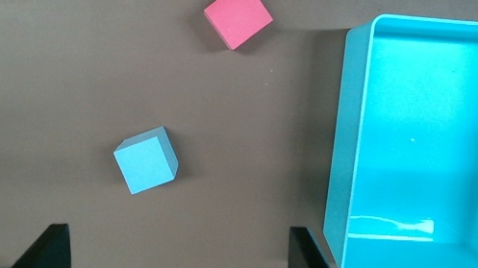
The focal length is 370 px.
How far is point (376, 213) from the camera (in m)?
0.54
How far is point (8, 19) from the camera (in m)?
0.49
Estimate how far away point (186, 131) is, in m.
0.52
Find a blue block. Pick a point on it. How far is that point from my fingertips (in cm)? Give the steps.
Where the fingertips would meet: pixel (182, 234), depth ≈ 16.4 cm
Blue block: pixel (145, 158), depth ≈ 45.8 cm
Forward = object depth - fingertip depth = 45.8 - 16.4 = 29.4 cm
Right of the fingertips ≈ -6.5 cm
Down from the fingertips ≈ 1.2 cm
Total distance = √(forward² + right² + down²) = √(29.4² + (-6.5)² + 1.2²) = 30.1 cm
